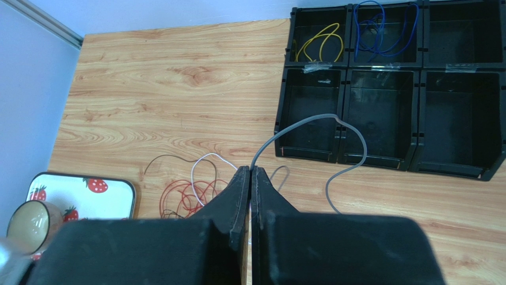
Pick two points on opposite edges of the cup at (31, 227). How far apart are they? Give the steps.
True span ~ 13.4 cm
Edge pixels: (19, 247), (48, 202)
Apparent span = sqrt((48 - 19)**2 + (247 - 202)**2) = 54 px
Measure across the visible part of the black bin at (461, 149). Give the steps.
True span ~ 17.5 cm
Edge pixels: (456, 175), (468, 73)
Apparent span = sqrt((468 - 456)**2 + (175 - 73)**2) = 103 px
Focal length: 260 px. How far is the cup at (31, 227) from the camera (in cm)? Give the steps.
Distance = focal length * true span / apparent span = 260 * 13.4 / 54 = 64.5 cm
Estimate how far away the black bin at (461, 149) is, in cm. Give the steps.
Distance = focal length * true span / apparent span = 260 * 17.5 / 103 = 44.2 cm
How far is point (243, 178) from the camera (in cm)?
12.0
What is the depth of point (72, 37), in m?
0.808
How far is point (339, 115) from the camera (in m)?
0.459
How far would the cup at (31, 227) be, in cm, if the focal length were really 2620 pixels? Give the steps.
Distance = focal length * true span / apparent span = 2620 * 13.4 / 54 = 650.1 cm
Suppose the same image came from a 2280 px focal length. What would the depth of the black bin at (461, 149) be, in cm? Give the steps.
Distance = focal length * true span / apparent span = 2280 * 17.5 / 103 = 387.4 cm
